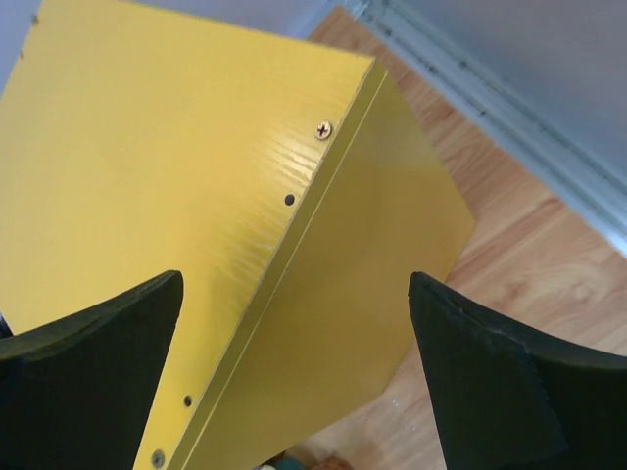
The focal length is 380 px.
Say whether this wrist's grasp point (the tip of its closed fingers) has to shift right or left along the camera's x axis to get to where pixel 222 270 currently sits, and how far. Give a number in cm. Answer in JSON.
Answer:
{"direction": "left", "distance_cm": 3.4}

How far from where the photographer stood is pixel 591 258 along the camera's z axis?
0.388 metres

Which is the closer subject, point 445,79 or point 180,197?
point 180,197

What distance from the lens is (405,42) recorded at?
1.856 feet

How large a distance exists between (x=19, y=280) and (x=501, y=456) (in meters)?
0.316

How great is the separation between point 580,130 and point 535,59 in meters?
0.102

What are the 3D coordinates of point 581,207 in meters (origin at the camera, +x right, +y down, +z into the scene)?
(0.297, -0.028, 0.413)

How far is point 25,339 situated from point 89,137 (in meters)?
0.211

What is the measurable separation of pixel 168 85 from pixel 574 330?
0.430 meters

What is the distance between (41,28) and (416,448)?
56.6 cm

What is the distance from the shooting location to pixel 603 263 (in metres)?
0.382

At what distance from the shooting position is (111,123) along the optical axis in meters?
0.244

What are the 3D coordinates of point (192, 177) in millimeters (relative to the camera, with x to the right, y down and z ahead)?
(-61, -28, 196)

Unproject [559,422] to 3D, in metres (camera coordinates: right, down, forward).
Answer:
(0.041, 0.031, 0.061)

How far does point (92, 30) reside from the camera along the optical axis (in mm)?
278

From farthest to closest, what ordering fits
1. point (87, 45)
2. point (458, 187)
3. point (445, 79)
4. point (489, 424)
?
point (445, 79) → point (458, 187) → point (87, 45) → point (489, 424)

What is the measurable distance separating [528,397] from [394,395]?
43.2 cm

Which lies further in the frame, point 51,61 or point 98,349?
point 51,61

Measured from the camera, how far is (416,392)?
45.0cm

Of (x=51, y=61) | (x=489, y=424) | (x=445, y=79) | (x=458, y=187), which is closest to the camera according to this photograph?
(x=489, y=424)

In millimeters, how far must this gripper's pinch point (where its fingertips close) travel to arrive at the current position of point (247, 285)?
28

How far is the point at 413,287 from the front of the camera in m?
0.145

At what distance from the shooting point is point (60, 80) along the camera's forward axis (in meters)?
0.290

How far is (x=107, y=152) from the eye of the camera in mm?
240

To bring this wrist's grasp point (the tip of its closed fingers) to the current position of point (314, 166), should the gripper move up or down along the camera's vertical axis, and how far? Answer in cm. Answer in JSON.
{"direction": "up", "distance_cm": 4.7}

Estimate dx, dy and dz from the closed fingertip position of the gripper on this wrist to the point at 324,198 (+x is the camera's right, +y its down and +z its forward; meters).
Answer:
(0.013, -0.035, 0.023)
